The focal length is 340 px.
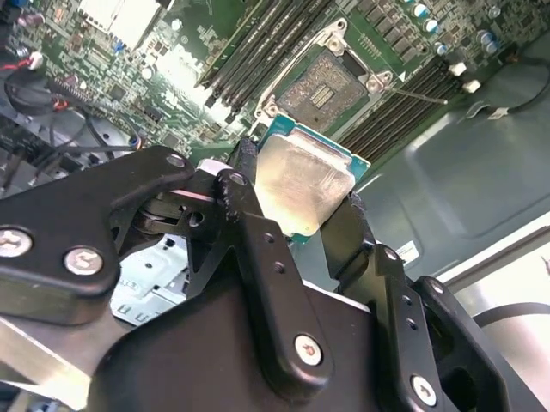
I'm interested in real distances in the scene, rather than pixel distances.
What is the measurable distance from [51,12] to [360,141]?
266 mm

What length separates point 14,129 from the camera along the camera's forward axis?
247 millimetres

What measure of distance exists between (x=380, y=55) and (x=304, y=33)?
62mm

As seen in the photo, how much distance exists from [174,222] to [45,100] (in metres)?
0.26

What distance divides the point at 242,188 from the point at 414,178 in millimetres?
216

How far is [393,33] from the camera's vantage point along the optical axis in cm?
25.4

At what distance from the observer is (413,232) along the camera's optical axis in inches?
9.80

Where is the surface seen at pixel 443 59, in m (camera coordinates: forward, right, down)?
(0.263, 0.132, -0.113)

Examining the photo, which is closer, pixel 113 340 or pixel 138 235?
pixel 113 340

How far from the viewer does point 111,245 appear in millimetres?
67

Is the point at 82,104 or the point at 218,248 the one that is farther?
the point at 82,104

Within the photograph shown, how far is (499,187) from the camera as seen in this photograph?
0.22 metres

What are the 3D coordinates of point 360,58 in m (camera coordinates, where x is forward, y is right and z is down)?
(0.263, 0.068, -0.113)

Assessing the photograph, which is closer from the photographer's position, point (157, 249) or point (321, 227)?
point (321, 227)

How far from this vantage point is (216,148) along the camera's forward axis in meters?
0.32

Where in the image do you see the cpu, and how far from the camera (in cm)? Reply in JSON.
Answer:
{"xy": [301, 184], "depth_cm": 14.3}

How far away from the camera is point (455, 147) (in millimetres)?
269

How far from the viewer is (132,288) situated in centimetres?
31.1
